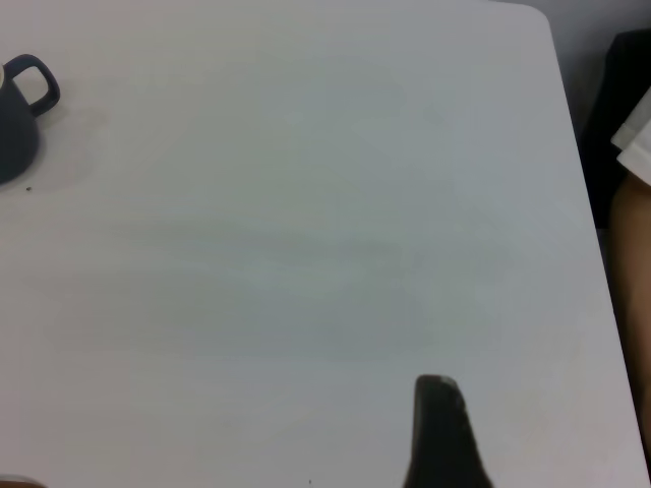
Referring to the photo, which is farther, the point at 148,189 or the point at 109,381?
the point at 148,189

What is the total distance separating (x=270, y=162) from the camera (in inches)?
22.90

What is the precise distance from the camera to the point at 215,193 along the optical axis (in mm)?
559

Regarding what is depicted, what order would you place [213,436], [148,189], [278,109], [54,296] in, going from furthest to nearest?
[278,109] → [148,189] → [54,296] → [213,436]

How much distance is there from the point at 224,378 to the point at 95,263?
14.9 centimetres

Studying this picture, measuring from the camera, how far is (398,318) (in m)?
0.508

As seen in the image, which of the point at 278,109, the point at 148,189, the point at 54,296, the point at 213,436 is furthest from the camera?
the point at 278,109

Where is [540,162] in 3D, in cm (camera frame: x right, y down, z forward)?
(21.4, -8.4, 60.3)

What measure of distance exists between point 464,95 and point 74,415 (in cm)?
47.0

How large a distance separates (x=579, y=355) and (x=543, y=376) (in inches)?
1.47

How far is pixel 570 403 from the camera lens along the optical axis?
0.481 metres

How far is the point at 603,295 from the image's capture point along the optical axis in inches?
20.94

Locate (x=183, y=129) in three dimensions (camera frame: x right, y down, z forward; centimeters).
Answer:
(-13.1, -11.5, 59.5)

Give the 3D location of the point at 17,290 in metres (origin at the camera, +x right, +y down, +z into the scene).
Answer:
(-0.242, 0.033, 0.500)

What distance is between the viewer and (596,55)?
2.893 feet

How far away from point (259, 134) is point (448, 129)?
186 mm

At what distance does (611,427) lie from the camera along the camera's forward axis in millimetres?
473

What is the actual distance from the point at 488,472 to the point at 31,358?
349 mm

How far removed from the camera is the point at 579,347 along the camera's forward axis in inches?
19.88

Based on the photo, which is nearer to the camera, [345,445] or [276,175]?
[345,445]

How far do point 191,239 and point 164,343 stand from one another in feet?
0.316

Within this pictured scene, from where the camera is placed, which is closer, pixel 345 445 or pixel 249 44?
pixel 345 445

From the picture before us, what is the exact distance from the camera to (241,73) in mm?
637
